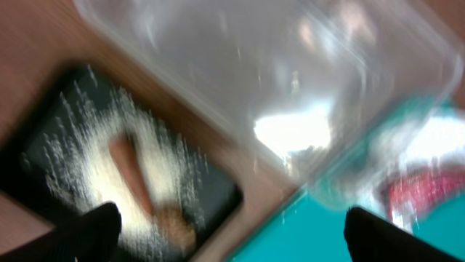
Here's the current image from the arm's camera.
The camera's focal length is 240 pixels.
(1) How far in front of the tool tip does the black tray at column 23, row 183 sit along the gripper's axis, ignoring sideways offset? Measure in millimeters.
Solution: 176 mm.
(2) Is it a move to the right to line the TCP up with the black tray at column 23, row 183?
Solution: No.
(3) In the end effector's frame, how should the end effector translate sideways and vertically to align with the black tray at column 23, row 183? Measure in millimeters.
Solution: Left: 277 mm / down: 124 mm.
